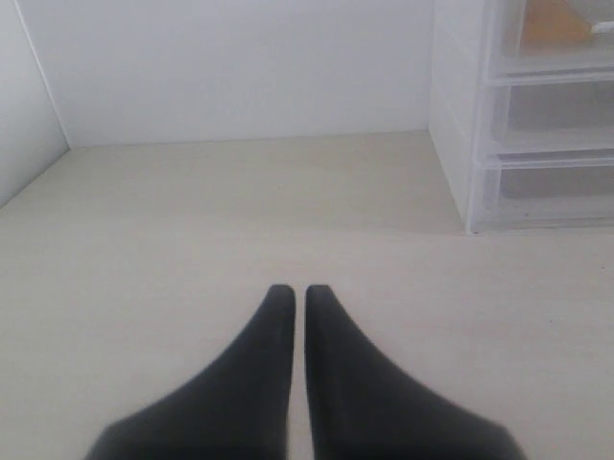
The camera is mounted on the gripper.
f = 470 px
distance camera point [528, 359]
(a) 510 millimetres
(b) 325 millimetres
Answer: (b)
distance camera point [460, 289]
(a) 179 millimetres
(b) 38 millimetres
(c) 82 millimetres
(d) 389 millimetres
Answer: (d)
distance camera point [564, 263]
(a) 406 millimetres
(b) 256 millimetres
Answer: (a)
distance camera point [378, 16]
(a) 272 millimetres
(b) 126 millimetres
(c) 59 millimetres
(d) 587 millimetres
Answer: (d)
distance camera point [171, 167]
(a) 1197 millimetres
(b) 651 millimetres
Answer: (b)
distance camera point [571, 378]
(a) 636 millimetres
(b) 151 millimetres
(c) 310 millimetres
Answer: (c)
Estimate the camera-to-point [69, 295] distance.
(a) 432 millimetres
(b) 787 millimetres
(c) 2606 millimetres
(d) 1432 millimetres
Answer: (a)
